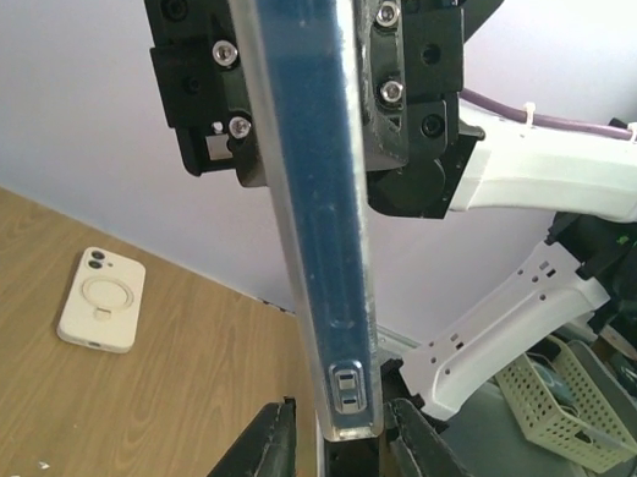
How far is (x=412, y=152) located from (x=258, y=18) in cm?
12.8

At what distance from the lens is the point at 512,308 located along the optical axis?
0.425 metres

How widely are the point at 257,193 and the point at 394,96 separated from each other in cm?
56.8

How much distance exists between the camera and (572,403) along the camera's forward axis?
0.917 meters

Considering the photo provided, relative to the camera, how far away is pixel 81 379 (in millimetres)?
459

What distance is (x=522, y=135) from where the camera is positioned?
11.85 inches

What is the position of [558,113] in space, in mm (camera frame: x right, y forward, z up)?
(329, 652, 172)

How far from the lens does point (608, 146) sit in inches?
12.67

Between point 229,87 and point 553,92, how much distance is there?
2.017ft

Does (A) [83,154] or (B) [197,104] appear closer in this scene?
(B) [197,104]

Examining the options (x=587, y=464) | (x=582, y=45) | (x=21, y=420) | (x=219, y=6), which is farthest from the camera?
(x=587, y=464)

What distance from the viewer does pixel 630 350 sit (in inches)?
124.04

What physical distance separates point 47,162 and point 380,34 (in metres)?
0.664

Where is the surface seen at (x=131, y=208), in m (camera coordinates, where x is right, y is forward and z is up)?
(-0.273, 0.710, 0.043)

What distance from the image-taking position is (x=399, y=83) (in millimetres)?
146

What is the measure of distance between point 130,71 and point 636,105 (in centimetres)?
67.7

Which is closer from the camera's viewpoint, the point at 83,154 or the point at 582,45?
the point at 582,45

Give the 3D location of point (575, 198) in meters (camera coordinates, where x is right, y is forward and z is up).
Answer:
(0.179, 0.329, 0.028)

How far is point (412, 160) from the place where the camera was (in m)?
0.167

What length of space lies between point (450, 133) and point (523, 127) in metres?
0.163

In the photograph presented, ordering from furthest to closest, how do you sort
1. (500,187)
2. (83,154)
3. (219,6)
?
(83,154) → (500,187) → (219,6)

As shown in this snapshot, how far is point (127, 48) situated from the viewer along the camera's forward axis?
60.5 cm

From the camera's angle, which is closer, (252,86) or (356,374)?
(252,86)
